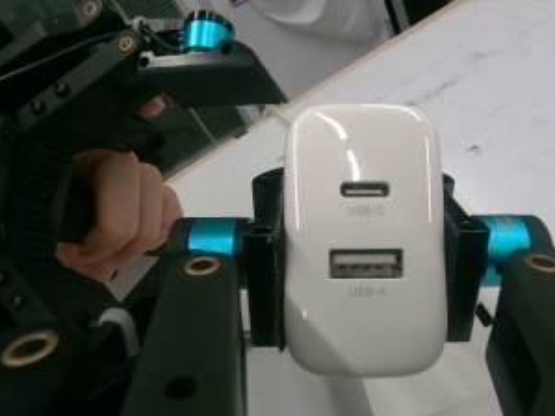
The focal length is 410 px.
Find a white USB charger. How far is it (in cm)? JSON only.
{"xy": [364, 234], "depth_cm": 8.8}
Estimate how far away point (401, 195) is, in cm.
8.9
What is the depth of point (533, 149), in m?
0.276
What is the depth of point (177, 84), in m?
0.124
